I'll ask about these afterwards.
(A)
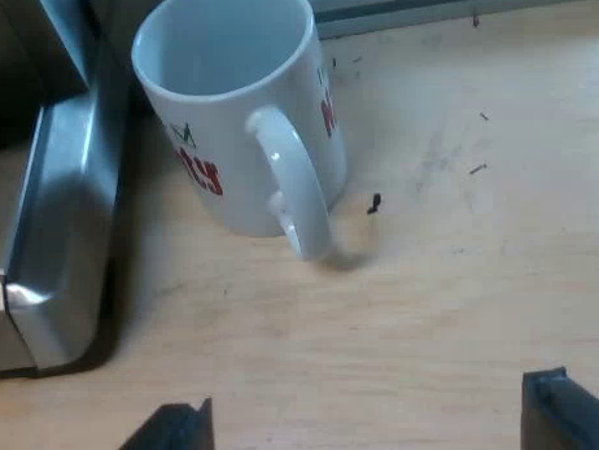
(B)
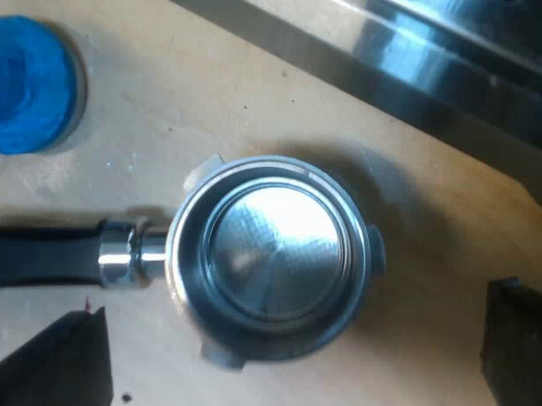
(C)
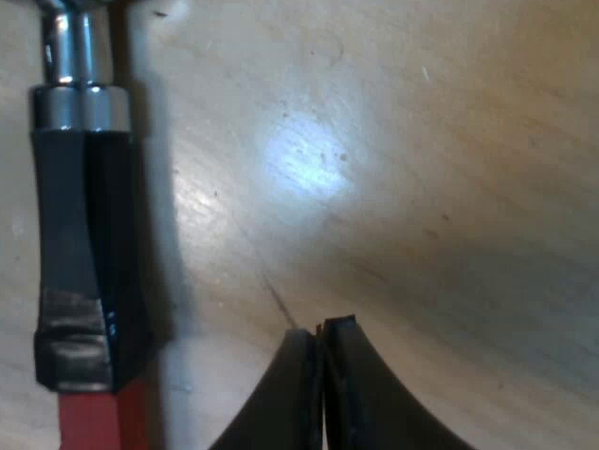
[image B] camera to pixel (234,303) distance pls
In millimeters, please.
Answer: The depth is 169 mm.
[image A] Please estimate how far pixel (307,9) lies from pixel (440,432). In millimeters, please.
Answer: ~188 mm
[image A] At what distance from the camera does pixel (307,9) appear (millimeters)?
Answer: I'd say 350 mm.
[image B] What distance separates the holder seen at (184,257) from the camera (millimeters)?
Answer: Estimated at 159 mm.
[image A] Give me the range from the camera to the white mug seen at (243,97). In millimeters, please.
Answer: The white mug seen at (243,97) sits about 325 mm away.
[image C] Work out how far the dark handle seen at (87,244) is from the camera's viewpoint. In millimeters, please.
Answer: The camera is 157 mm from the dark handle seen at (87,244).
